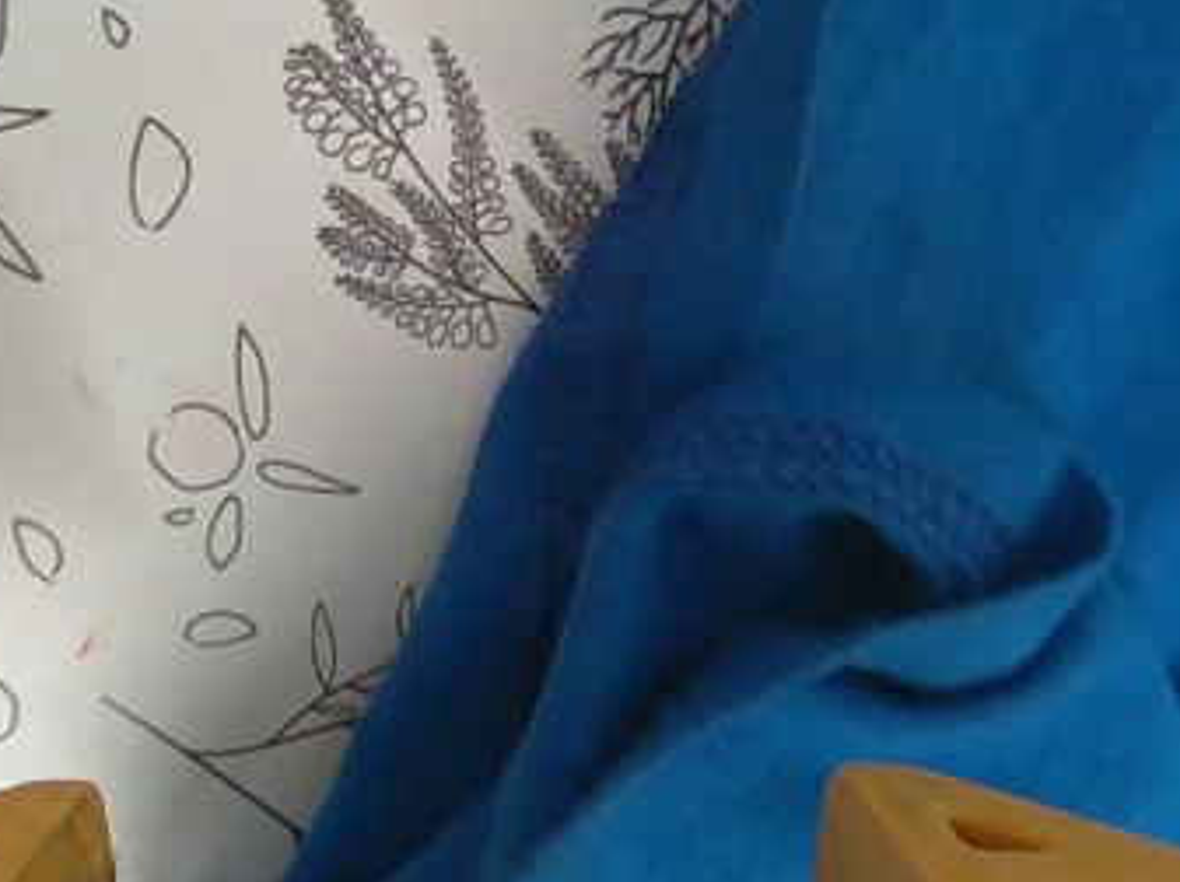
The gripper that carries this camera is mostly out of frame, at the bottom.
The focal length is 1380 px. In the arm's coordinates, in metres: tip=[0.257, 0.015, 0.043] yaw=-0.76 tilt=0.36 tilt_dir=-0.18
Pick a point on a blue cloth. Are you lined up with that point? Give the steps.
Blue cloth: at (1038, 397)
Spot straight below the gripper: (342, 611)
Error right in the image ≈ 0.075 m
Error up in the image ≈ 0.013 m
Image right, in the arm's axes = (cos(yaw), sin(yaw)) = (cos(-0.76), sin(-0.76)) = (0.725, -0.689)
Image up, in the arm's axes = (-sin(yaw), cos(yaw)) = (0.689, 0.725)
Move = error right · image right + error up · image up = 0.075 · (0.725, -0.689) + 0.013 · (0.689, 0.725) = (0.063, -0.042) m
New position = tip + move = (0.257, 0.015) + (0.063, -0.042) = (0.320, -0.027) m
Distance to move = √(0.063² + (-0.042)²) = 0.076 m
Lined up (within 0.02 m)? 0.076 ≥ 0.02, so no
